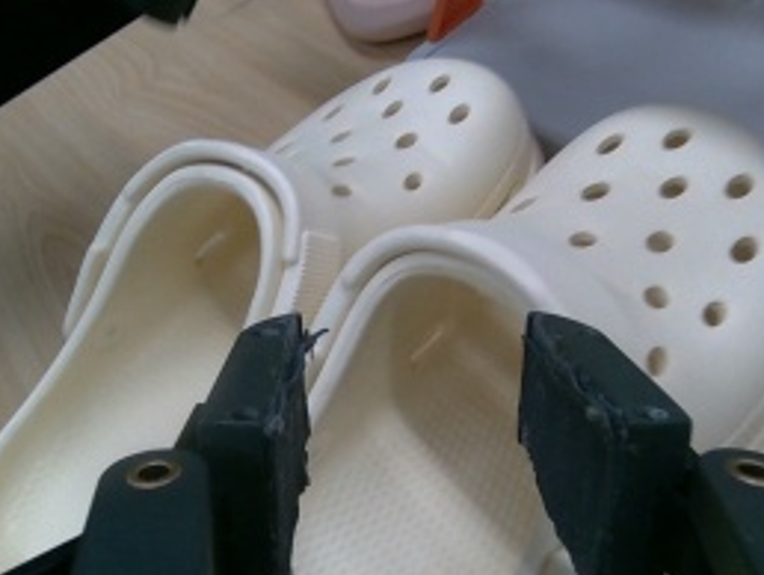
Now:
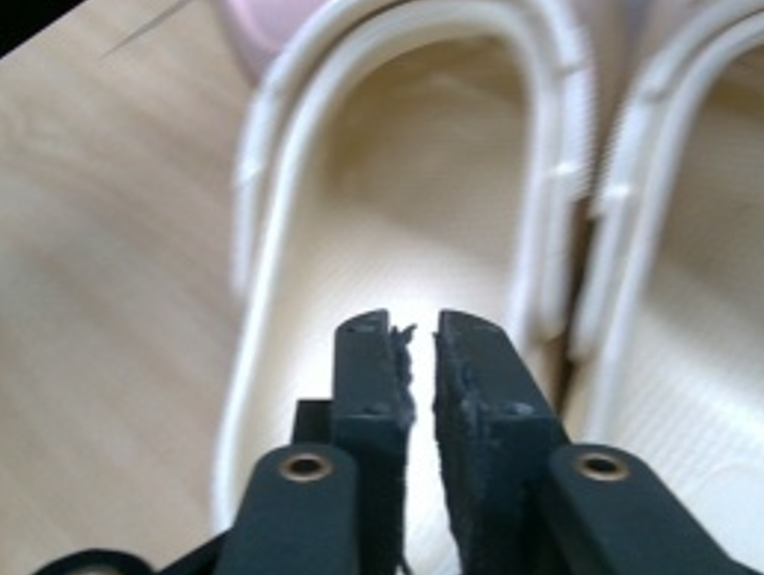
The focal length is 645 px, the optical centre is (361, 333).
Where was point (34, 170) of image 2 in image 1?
[159, 102]
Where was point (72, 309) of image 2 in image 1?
hidden
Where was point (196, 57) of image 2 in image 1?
[298, 18]
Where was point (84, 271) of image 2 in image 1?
hidden
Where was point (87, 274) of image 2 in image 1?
hidden
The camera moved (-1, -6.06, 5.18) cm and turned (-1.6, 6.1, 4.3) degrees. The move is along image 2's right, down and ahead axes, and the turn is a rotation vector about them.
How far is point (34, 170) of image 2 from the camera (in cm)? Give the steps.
Match in image 1: (159, 102)
Lens distortion: small
Without the rotation = (159, 102) rotated by (1.6, -6.1, -4.3) degrees = (59, 91)
Disparity in y = 91 - 170 = -79 px
Pixels from centre = 91 - 333 = -242 px
Depth = (focal length * move down - pixels from centre * move ahead) / disparity = (645 * (-6.06) - (-242) * 5.18) / (-79) = (-3908.7 - (-1253.56)) / (-79) = -2655.14 / (-79) = 33.6 cm
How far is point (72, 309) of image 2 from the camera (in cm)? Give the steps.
Match in image 1: hidden, so can't triangulate
Depth ≈ 27.6 cm
